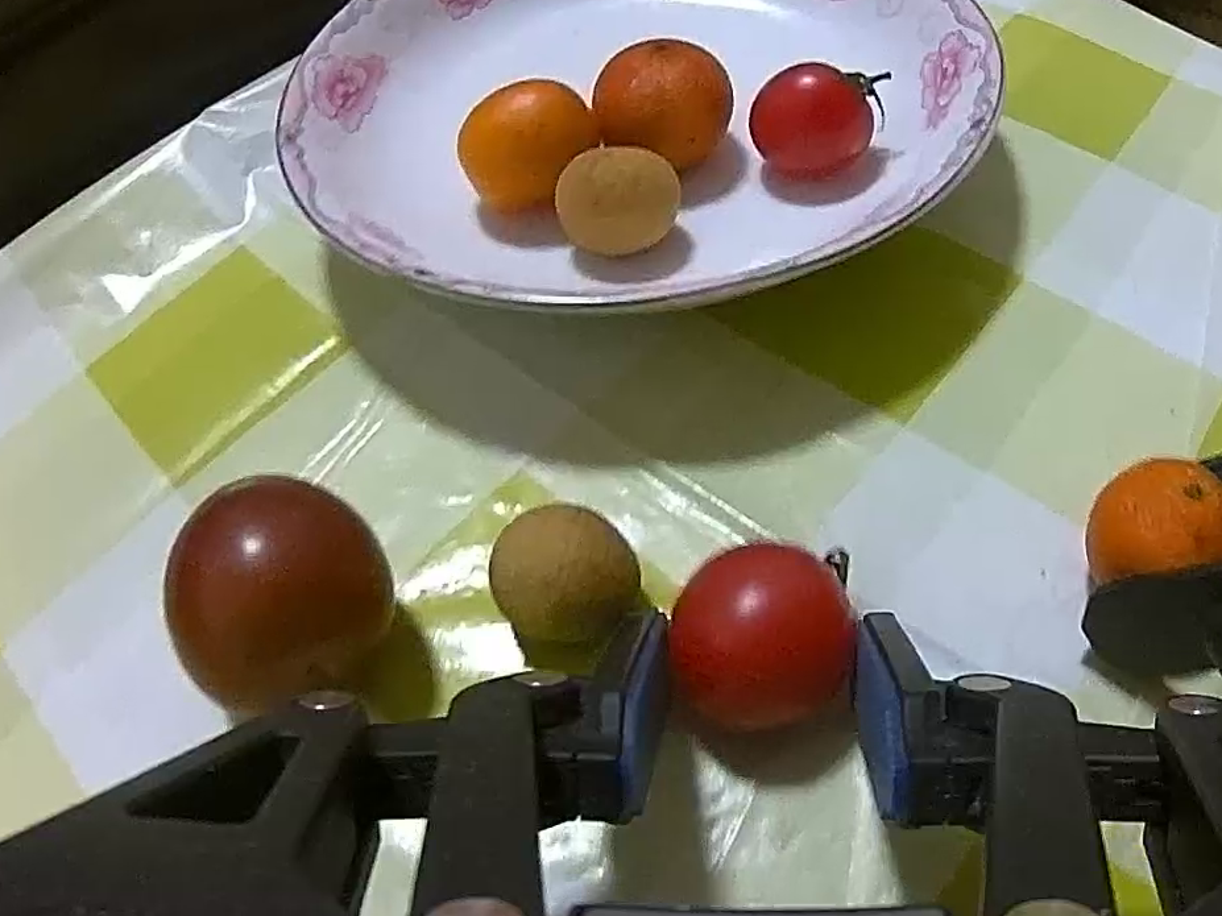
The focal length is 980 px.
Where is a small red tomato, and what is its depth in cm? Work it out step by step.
Position in the image: (763, 622)
Endpoints: (667, 637), (854, 637)
Size in pixels = 854 − 667 = 187 px
Physical size ≈ 2.9 cm
Distance from the camera = focal length × physical size ÷ size in pixels = 980 × 2.9 ÷ 187 = 15.2 cm
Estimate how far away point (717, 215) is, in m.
0.231
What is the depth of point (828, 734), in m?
0.159
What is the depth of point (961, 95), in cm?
22.7
